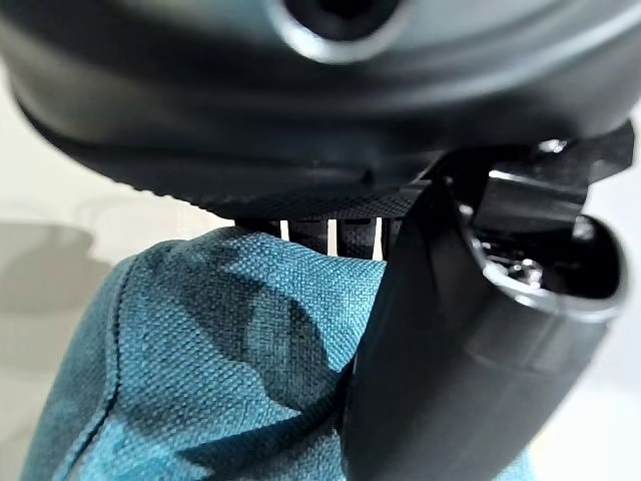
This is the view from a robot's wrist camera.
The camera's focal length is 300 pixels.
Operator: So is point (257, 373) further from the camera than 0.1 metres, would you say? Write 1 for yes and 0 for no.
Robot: 0
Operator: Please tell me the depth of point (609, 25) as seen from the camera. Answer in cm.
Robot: 4.4 centimetres
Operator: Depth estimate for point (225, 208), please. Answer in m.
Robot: 0.086 metres
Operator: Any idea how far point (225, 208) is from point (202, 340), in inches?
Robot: 1.5 inches
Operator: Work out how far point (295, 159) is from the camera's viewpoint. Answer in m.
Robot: 0.064 metres
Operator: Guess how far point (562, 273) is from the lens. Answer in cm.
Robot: 6.9 centimetres
